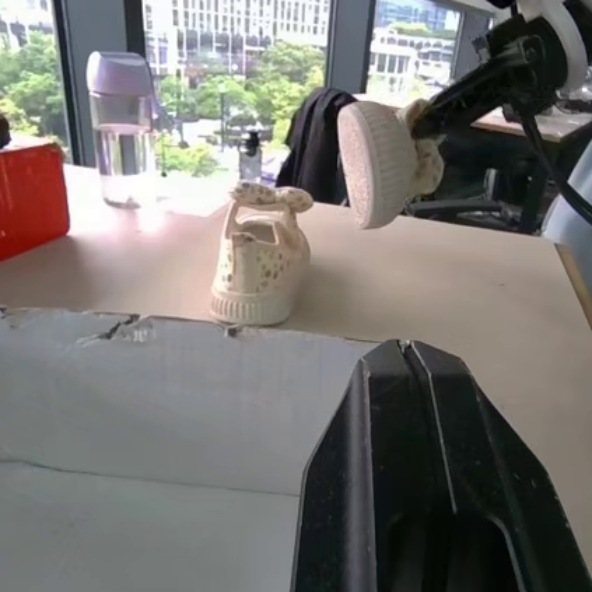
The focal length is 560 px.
pos of the shoe relative to cam, x right, y down, z forward, in mm (-64, -62, 388)
Give three numbers, x, y, z, in mm: the position of the lid relative to the camera, with axes x right, y down, z forward. (-247, -272, 569)
